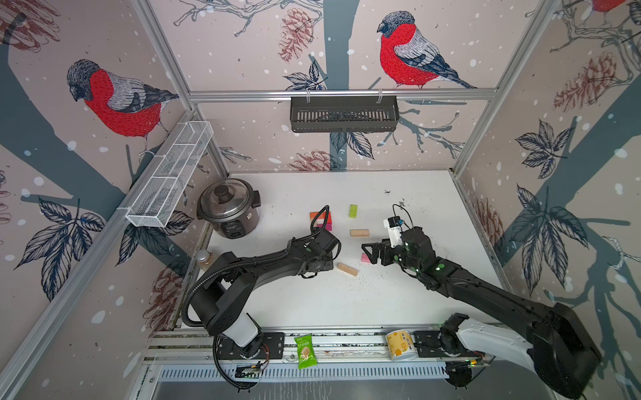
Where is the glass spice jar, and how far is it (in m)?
(202, 255), 0.840 m
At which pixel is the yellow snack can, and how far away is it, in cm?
(402, 345), 68.7 cm
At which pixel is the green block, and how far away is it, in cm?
(353, 209), 109.0 cm
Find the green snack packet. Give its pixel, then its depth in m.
(304, 343), 0.739 m
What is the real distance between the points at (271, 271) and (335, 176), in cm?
80.8
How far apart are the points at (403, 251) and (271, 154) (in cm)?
78.5
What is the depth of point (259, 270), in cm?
49.5
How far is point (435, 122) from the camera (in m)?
1.074
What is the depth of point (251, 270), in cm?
48.3
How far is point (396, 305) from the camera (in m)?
0.839
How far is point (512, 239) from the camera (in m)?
0.879
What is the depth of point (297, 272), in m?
0.617
